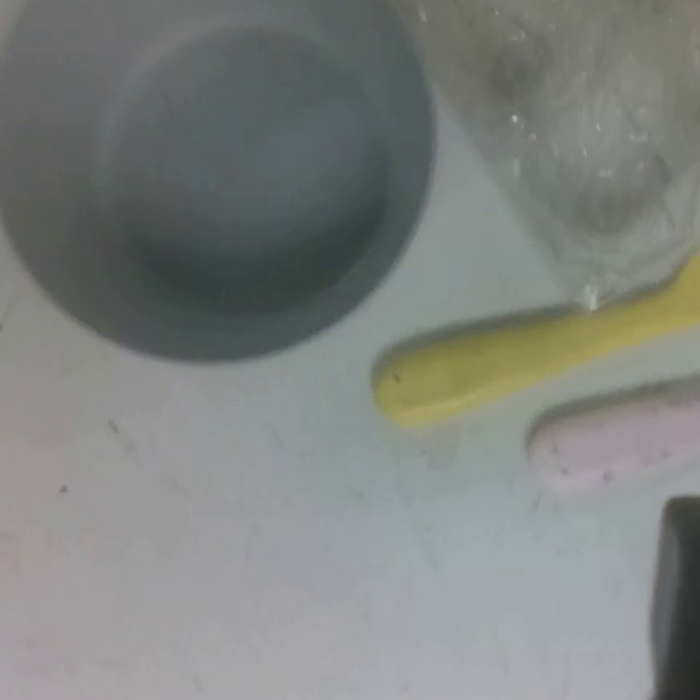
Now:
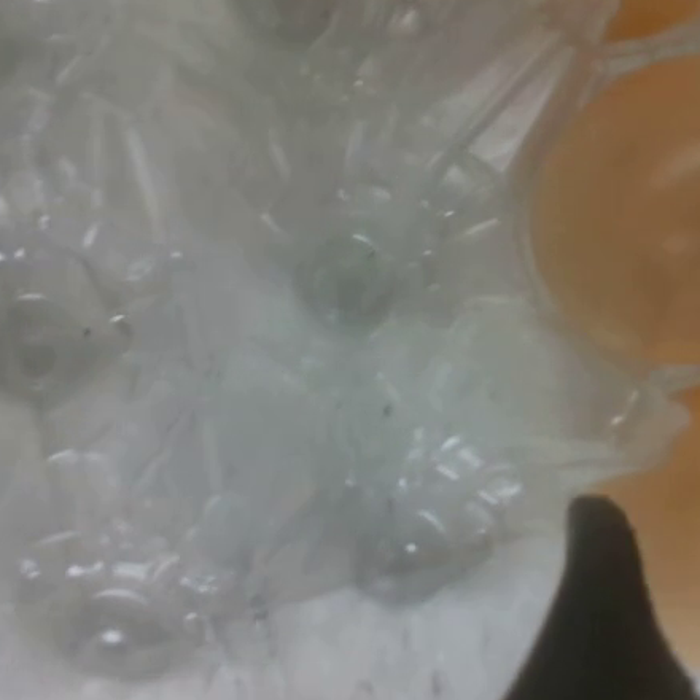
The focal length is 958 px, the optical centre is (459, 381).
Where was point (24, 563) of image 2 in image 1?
[530, 213]
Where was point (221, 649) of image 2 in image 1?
[648, 228]
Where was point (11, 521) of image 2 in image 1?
[517, 193]
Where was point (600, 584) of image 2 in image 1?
on the gripper
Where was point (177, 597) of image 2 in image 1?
[615, 204]
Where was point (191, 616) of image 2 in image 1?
[626, 213]
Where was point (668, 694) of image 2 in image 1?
on the gripper
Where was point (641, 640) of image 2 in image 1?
on the gripper
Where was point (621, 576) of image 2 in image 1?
on the gripper
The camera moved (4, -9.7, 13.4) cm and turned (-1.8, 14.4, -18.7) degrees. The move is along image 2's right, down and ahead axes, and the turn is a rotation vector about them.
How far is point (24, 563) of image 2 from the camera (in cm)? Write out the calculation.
Same point in image 1: (530, 213)
Lens distortion: small
With the camera's turn undone = (530, 213) rotated by (1.8, -14.4, 18.7) degrees = (348, 174)
Disparity in y = 174 - 563 = -389 px
Pixels from centre = 174 - 381 = -207 px
Depth = (focal length · move down - pixels from centre · move ahead) / disparity = (958 · (-9.7) - (-207) · 13.4) / (-389) = (-9292.6 - (-2773.8)) / (-389) = -6518.8 / (-389) = 16.8 cm
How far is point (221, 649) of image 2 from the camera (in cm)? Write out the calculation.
Same point in image 1: (648, 228)
Lens distortion: small
With the camera's turn undone = (648, 228) rotated by (1.8, -14.4, 18.7) degrees = (452, 230)
Disparity in y = 230 - 649 = -419 px
Pixels from centre = 230 - 381 = -151 px
Depth = (focal length · move down - pixels from centre · move ahead) / disparity = (958 · (-9.7) - (-151) · 13.4) / (-419) = (-9292.6 - (-2023.4)) / (-419) = -7269.2 / (-419) = 17.3 cm
